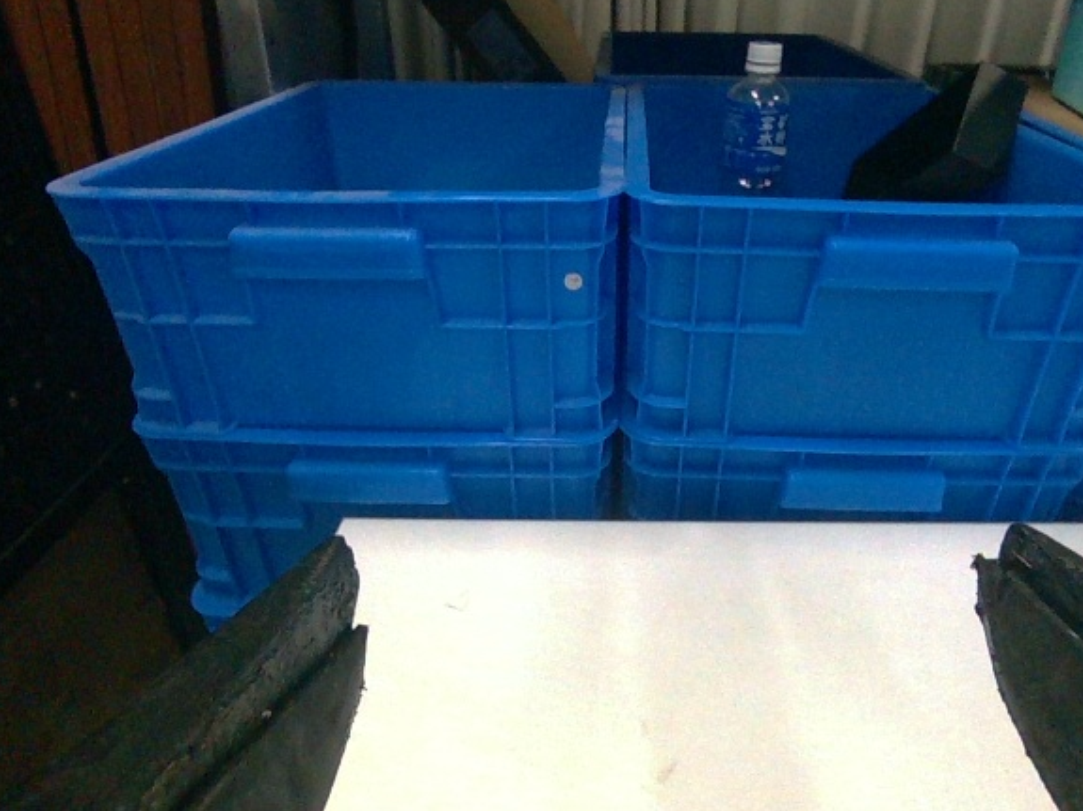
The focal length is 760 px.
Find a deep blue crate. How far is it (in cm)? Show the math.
Pixel: (349, 254)
Edge pixels: (86, 255), (614, 261)
Size in pixels = sqrt((614 - 86)**2 + (261 - 255)**2) = 528 px
Real size ~ 29.6 cm
Depth = focal length * real size / size in pixels = 760 * 29.6 / 528 = 42.6 cm
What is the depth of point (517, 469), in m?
0.49
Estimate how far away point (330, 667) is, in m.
0.09
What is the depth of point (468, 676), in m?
0.39
